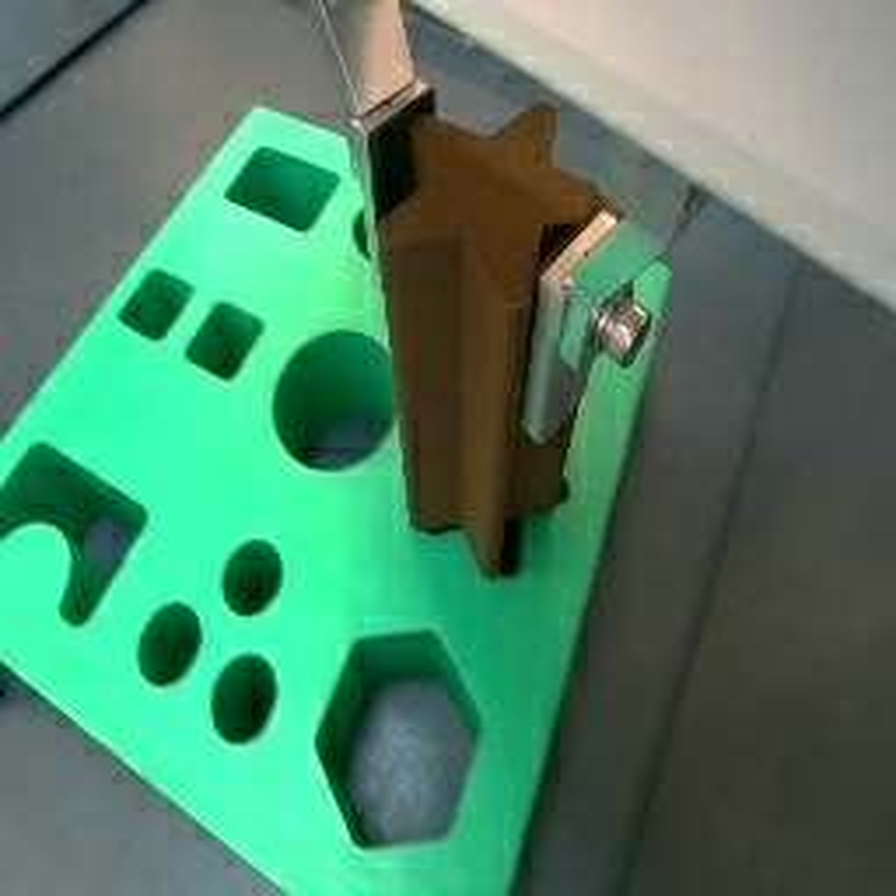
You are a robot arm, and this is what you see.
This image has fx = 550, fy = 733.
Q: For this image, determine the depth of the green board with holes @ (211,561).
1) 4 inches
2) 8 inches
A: 2) 8 inches
